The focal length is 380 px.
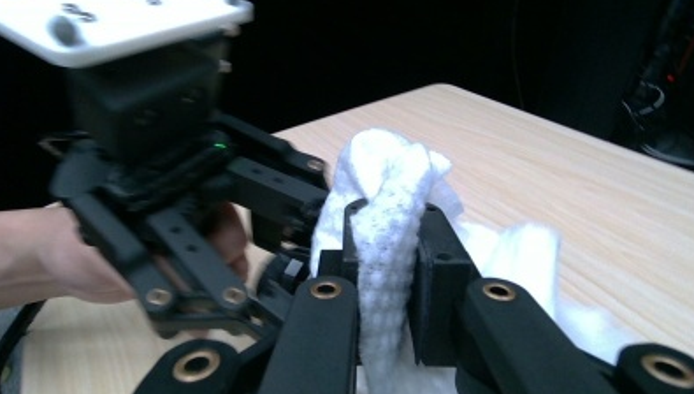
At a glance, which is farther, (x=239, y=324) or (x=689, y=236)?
(x=689, y=236)

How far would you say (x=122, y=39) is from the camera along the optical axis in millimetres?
106

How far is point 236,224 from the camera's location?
0.179 m

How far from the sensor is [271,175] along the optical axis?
0.523ft

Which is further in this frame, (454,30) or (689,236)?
(454,30)

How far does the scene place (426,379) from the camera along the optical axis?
8.2cm

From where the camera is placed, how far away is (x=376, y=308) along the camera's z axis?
3.08 inches

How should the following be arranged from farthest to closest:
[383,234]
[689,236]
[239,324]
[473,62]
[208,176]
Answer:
1. [473,62]
2. [689,236]
3. [208,176]
4. [239,324]
5. [383,234]

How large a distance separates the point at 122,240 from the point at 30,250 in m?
0.102

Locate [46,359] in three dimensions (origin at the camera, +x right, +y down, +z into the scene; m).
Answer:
(-0.202, 0.110, 0.257)

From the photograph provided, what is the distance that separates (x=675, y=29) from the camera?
4.371 ft

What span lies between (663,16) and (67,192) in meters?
1.747

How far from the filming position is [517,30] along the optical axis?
1.290 metres

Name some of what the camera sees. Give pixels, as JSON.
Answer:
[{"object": "bunched white wipe", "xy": [387, 192]}]

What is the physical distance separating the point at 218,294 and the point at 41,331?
24.9 cm

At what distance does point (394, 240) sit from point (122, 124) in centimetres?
10.3

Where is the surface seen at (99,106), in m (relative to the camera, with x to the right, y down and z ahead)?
(-0.080, -0.029, 0.123)

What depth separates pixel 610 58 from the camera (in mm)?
1312
